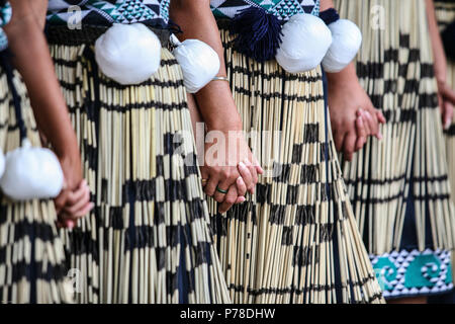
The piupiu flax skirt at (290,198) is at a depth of 6.0 feet.
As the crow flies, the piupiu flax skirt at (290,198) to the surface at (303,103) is 0.5 feet.
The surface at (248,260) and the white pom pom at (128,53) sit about 1.5 feet from each other.
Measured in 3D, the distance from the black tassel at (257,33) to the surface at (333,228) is 1.2 feet.
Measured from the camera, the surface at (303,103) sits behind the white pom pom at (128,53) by 1.0 feet.
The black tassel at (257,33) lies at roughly 5.7 feet from the camera.
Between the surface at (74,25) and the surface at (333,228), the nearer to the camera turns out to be the surface at (74,25).
